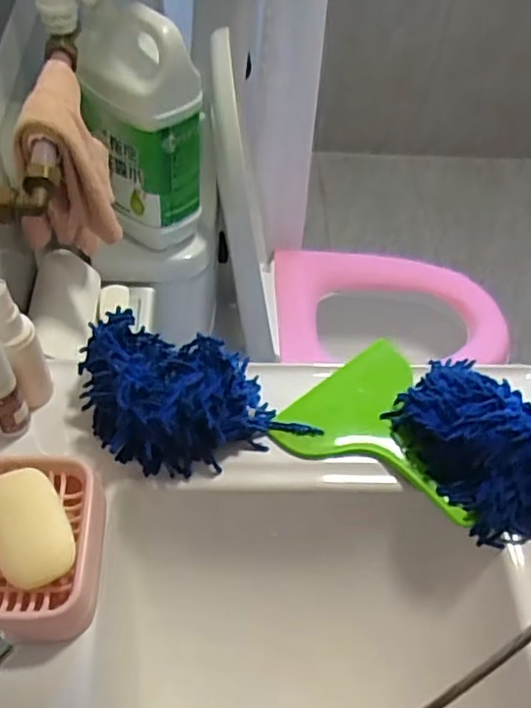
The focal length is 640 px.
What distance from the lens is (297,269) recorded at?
3.956 feet

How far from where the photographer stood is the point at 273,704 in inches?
19.47

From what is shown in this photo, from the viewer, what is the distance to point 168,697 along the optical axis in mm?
479

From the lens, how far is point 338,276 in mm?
1214

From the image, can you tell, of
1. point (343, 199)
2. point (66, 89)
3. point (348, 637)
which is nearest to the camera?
point (348, 637)

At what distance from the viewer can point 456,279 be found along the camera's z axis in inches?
47.80

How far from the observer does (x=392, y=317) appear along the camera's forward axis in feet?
4.107

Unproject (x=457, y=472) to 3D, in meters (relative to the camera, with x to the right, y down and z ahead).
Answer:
(0.142, 0.089, 0.478)

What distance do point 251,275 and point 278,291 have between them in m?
0.198

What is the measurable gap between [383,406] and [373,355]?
46mm

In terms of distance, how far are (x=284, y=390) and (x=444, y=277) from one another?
75.7cm

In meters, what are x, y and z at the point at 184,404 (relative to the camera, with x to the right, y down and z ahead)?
(-0.059, 0.037, 0.461)

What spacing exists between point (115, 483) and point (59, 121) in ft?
1.012

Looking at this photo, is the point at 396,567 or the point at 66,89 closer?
the point at 396,567

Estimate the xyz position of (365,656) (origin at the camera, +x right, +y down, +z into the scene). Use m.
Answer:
(0.084, 0.251, 0.510)

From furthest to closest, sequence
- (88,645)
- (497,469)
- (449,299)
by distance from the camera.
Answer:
(449,299) → (497,469) → (88,645)

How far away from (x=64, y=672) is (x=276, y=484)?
8.02 inches

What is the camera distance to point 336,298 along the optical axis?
48.54 inches

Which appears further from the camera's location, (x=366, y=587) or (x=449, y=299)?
(x=449, y=299)

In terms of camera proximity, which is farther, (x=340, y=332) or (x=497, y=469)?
(x=340, y=332)

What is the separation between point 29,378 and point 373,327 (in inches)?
34.58

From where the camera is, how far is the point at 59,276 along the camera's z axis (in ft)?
2.346

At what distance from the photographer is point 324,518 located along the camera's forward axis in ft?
1.638
